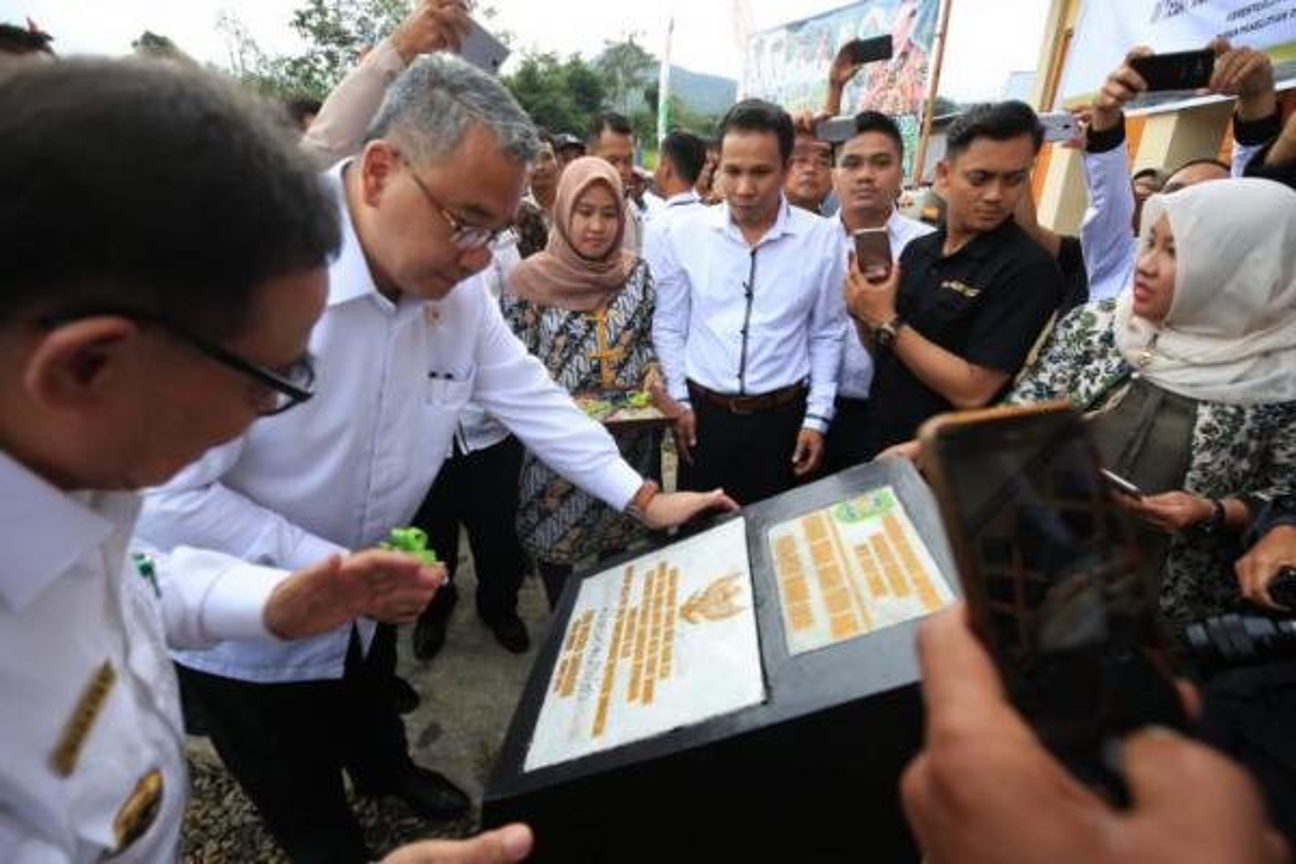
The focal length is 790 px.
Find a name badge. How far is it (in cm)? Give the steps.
Pixel: (83, 720)
Endpoints: (57, 772), (111, 664)
Apparent size = sqrt((111 - 57)**2 + (772 - 664)**2) = 121 px
True size ~ 7.4 cm
Distance = focal length * true size / apparent size = 790 * 7.4 / 121 = 48.3 cm
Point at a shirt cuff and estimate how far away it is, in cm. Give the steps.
Pixel: (240, 603)
Endpoints: (217, 638), (264, 567)
Apparent size = sqrt((264 - 217)**2 + (638 - 567)**2) = 85 px
True size ~ 7.7 cm
Distance = focal length * true size / apparent size = 790 * 7.7 / 85 = 71.6 cm
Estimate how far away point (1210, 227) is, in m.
1.003
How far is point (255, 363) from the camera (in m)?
0.475
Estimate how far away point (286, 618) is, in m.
0.707
